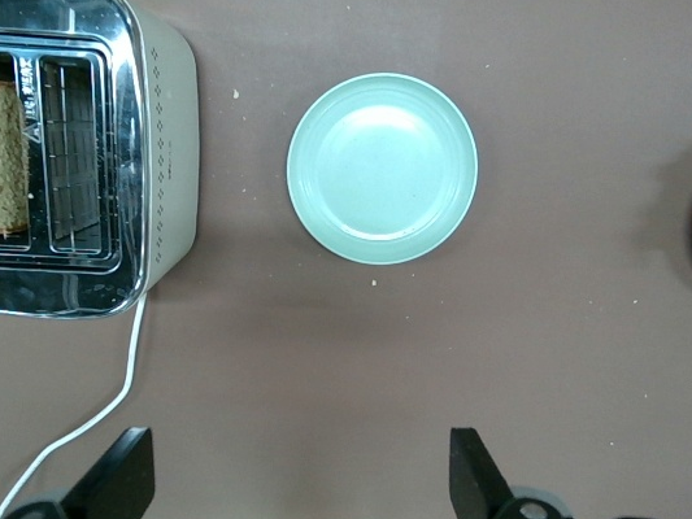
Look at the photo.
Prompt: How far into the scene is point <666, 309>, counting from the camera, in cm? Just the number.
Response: 60.4

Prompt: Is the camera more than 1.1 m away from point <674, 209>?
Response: No

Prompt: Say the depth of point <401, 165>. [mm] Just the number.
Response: 537

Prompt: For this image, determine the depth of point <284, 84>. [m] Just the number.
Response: 0.515

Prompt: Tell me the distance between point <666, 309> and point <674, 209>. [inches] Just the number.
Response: 4.8

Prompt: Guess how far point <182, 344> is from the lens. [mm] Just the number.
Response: 582

